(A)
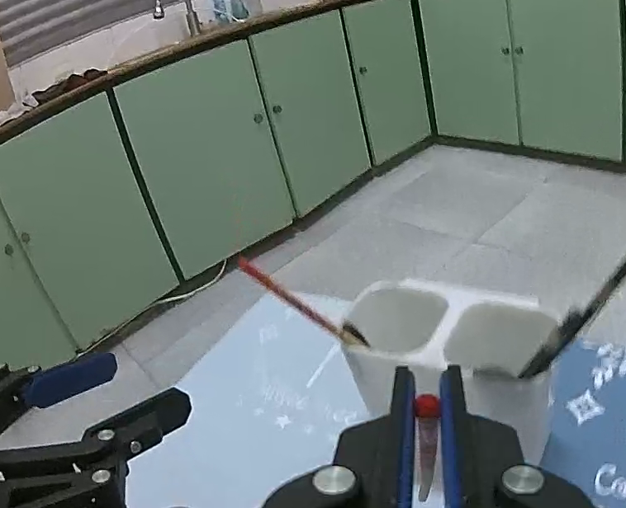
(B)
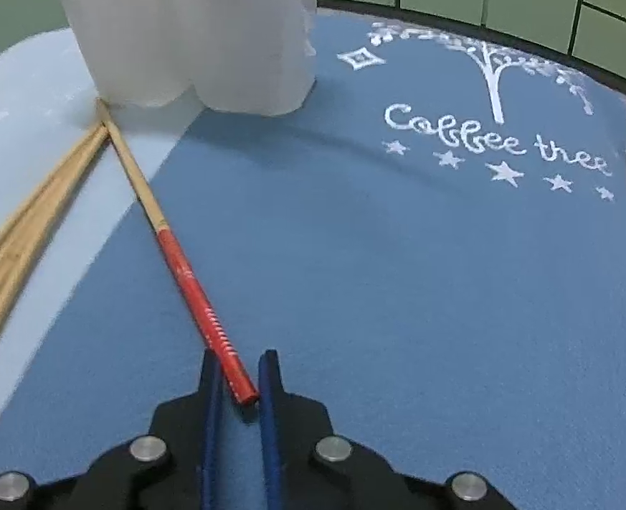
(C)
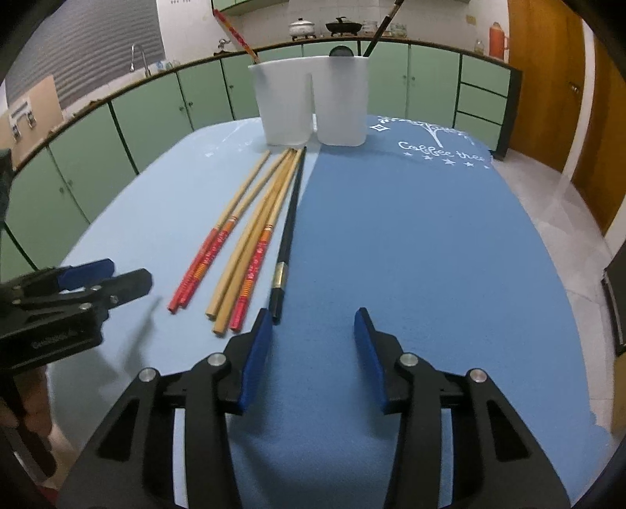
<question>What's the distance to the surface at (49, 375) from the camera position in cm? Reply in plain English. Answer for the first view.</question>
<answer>The camera is separated from the surface at (49, 375) by 23.5 cm.</answer>
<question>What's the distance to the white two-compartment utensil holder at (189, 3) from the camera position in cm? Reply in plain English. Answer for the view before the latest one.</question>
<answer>The depth of the white two-compartment utensil holder at (189, 3) is 18.8 cm.</answer>
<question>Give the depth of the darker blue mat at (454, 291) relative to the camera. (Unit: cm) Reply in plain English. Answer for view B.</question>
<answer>In camera coordinates, the darker blue mat at (454, 291) has a depth of 15.6 cm.</answer>
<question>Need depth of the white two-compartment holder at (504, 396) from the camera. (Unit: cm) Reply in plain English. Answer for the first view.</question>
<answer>The white two-compartment holder at (504, 396) appears at a camera distance of 28.1 cm.</answer>
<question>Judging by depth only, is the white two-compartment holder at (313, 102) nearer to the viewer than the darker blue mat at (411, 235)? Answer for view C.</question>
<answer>No.</answer>
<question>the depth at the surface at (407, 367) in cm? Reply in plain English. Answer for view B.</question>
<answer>Seen from the camera, the surface at (407, 367) lies at a depth of 13.7 cm.</answer>
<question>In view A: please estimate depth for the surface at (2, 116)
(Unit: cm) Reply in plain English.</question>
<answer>The photo places the surface at (2, 116) at a depth of 128.2 cm.</answer>
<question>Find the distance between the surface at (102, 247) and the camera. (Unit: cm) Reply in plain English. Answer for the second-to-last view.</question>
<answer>In camera coordinates, the surface at (102, 247) has a depth of 17.2 cm.</answer>
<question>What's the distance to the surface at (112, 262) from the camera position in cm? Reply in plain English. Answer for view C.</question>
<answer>The camera is separated from the surface at (112, 262) by 15.9 cm.</answer>
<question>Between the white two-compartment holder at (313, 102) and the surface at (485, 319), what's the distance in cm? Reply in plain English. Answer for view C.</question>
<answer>The estimated distance from the surface at (485, 319) to the white two-compartment holder at (313, 102) is 29.6 cm.</answer>
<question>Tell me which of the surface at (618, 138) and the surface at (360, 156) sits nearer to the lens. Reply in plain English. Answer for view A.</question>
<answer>Between the surface at (618, 138) and the surface at (360, 156), the one more in the foreground is the surface at (618, 138).</answer>
